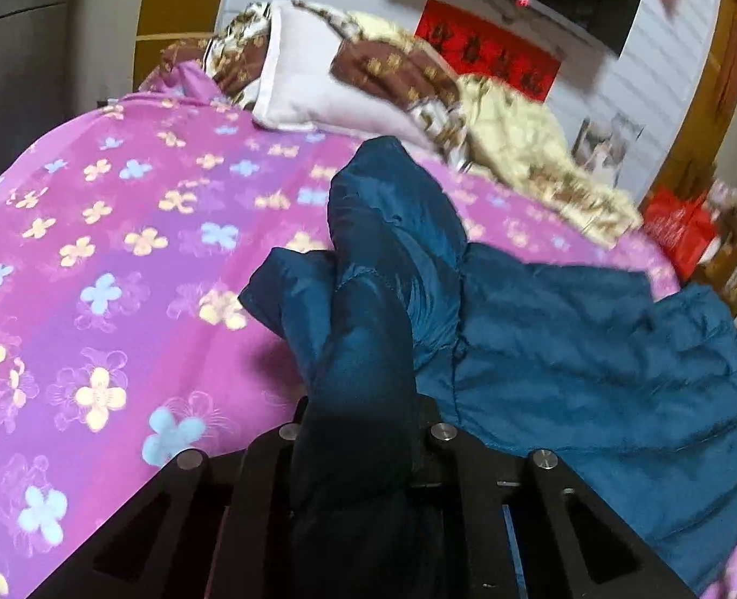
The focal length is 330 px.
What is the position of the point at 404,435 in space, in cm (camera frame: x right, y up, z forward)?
(0.9, -3.2, 7.3)

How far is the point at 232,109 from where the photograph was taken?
54.8 cm

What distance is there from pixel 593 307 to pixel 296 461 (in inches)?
8.11

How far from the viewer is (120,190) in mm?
286

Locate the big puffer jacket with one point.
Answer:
(558, 337)

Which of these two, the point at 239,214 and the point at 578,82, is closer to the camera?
the point at 239,214

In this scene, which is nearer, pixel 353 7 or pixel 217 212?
pixel 217 212

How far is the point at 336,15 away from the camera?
50.4 centimetres

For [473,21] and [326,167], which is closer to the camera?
[326,167]

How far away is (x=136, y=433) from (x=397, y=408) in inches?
6.42

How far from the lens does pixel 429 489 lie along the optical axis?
65mm

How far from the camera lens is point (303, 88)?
50.8cm

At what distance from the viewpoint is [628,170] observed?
97.3cm

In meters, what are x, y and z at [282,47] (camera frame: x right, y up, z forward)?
(-0.173, 0.512, 0.518)

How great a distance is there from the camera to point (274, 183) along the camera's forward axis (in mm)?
373

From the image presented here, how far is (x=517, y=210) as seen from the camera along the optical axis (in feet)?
1.797

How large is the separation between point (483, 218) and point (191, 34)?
1.076 meters

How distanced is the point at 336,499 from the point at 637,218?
48.00 inches
